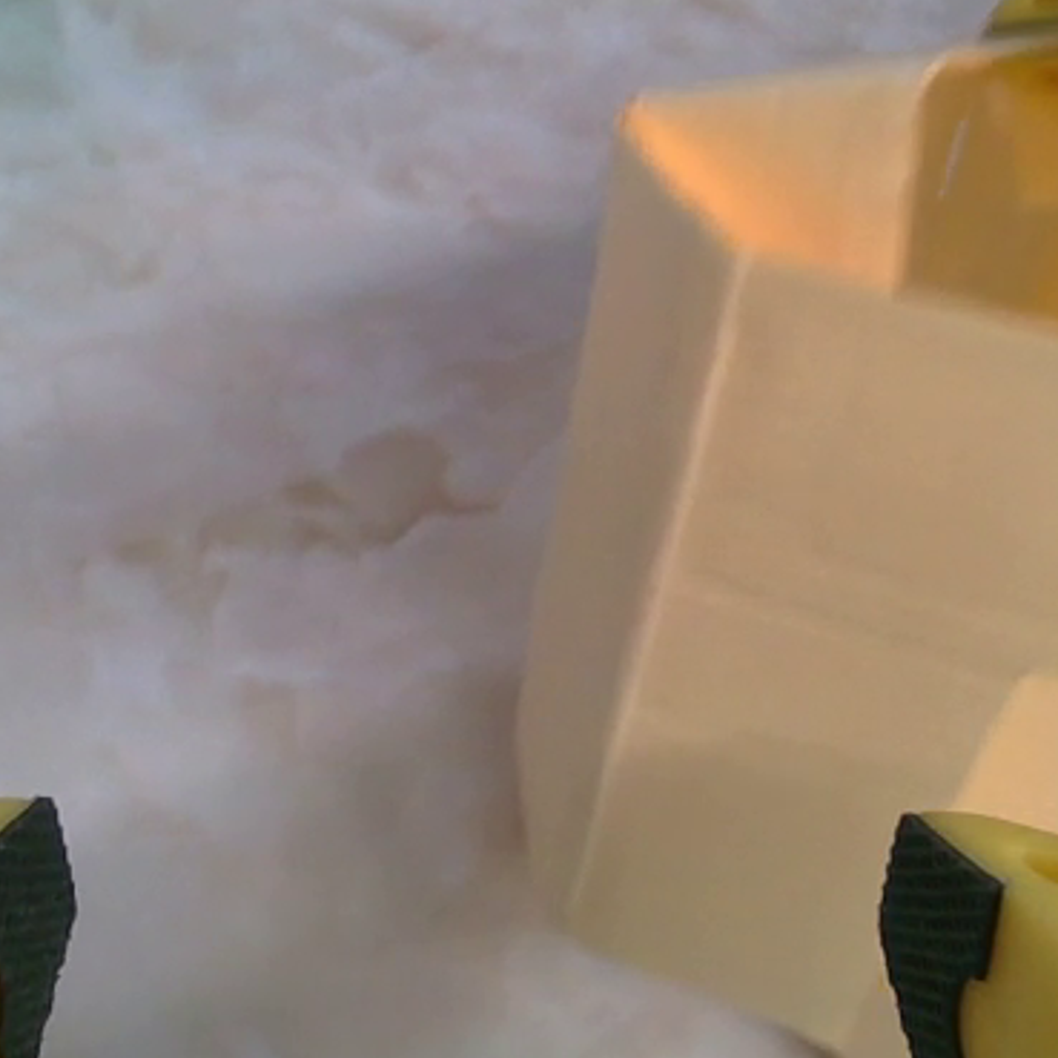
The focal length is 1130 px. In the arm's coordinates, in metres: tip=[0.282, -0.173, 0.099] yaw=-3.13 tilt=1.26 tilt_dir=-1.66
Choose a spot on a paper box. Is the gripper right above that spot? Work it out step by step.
Paper box: at (832, 529)
Spot straight below the gripper: below the picture
Error right in the picture ~ 0.031 m
Error up in the picture ~ 0.032 m
Picture right, in the arm's axes = (cos(yaw), sin(yaw)) = (cos(-3.13), sin(-3.13)) = (-1.000, -0.012)
Picture up, in the arm's axes = (-sin(yaw), cos(yaw)) = (0.012, -1.000)
Move = error right * picture right + error up * picture up = 0.031 * (-1.000, -0.012) + 0.032 * (0.012, -1.000) = (-0.031, -0.032) m
Target = tip + move = (0.282, -0.173) + (-0.031, -0.032) = (0.251, -0.205) m
Length of the move = sqrt((-0.031)**2 + (-0.032)**2) = 0.045 m
Lined up (within 0.02 m)? 0.045 >= 0.02, so no
